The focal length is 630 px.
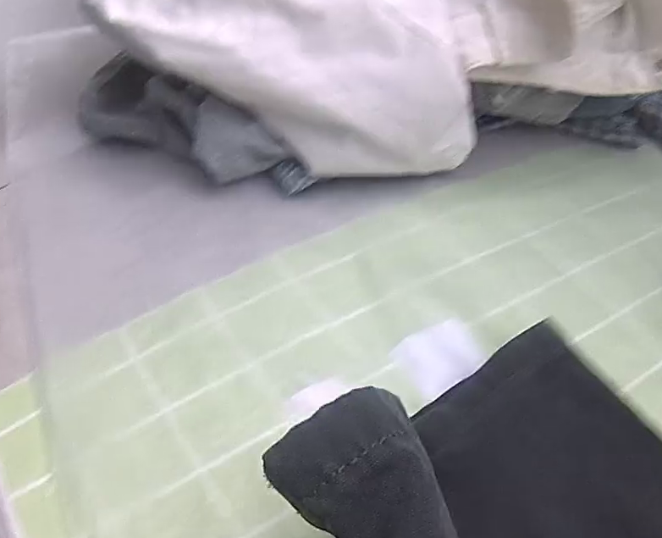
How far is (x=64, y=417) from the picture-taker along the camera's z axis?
0.906 feet

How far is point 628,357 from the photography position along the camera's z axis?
0.30 meters

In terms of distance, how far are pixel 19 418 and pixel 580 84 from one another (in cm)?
40.6

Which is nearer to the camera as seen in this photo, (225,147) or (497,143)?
(225,147)

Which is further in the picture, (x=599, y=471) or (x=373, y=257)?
(x=373, y=257)

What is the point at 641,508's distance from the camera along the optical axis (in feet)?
0.77

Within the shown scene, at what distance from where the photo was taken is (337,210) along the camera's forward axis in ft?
1.26

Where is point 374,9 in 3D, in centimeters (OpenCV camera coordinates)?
(2.1, -15.5, 34.9)

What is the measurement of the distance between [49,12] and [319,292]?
40.3 centimetres

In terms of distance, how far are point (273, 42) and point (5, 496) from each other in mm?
280

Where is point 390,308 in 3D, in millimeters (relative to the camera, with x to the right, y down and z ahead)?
(31, 21, 325)

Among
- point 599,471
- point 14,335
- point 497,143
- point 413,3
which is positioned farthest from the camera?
point 497,143

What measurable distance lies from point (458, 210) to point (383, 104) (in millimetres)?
82

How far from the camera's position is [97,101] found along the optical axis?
444 mm

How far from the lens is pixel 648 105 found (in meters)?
0.46

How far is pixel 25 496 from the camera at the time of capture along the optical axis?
9.66 inches

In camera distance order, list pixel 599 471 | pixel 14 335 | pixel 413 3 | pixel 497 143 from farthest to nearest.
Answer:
pixel 497 143
pixel 413 3
pixel 14 335
pixel 599 471

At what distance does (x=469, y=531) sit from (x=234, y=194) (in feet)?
0.84

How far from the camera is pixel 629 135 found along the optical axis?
458mm

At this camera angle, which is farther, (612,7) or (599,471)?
(612,7)

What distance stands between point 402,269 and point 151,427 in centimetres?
15.8

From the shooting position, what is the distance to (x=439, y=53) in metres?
0.36

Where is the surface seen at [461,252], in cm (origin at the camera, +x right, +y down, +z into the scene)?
(7.4, -1.0, 35.8)
